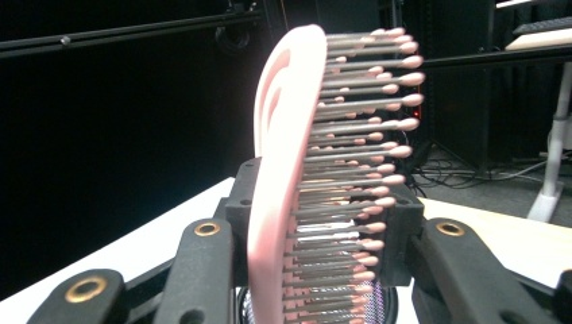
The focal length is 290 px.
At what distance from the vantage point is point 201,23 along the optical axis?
110.8 centimetres

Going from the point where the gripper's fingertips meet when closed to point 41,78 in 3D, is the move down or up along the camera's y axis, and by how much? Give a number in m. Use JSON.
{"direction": "up", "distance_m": 0.249}

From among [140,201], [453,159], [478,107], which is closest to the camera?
[140,201]

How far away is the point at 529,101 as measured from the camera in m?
1.498

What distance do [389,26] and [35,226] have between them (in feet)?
5.931

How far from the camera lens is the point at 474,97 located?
1.442m

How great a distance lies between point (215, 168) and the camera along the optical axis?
1292 mm

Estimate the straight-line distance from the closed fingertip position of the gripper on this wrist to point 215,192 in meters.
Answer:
0.447

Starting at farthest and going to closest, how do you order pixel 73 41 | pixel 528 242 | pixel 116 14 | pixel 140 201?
pixel 140 201, pixel 116 14, pixel 73 41, pixel 528 242

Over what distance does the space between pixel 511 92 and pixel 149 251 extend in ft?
5.813

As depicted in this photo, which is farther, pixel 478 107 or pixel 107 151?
pixel 478 107

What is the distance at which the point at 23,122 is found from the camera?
839 millimetres

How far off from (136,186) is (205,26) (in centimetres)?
66.1

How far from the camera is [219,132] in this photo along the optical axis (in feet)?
4.198

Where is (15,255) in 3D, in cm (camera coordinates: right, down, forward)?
(-80.9, 28.1, 87.5)

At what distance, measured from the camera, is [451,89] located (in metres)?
1.613

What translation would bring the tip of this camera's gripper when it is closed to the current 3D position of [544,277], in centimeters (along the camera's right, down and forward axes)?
(21.3, 9.2, 13.8)

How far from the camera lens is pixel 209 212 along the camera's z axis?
47.0 centimetres

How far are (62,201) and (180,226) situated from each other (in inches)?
28.92

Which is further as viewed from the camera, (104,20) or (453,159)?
(453,159)

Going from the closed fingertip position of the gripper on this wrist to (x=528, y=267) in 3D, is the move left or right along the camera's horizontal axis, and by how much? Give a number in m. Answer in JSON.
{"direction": "right", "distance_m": 0.211}

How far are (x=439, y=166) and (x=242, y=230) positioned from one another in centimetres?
200.7

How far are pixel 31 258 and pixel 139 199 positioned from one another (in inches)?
13.65

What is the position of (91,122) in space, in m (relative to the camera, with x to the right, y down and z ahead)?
(-0.634, -0.130, 0.950)

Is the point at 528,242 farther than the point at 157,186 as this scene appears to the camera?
No

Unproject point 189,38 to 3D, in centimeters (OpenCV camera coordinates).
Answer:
(-37.0, -47.8, 112.9)

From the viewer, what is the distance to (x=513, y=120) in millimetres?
1545
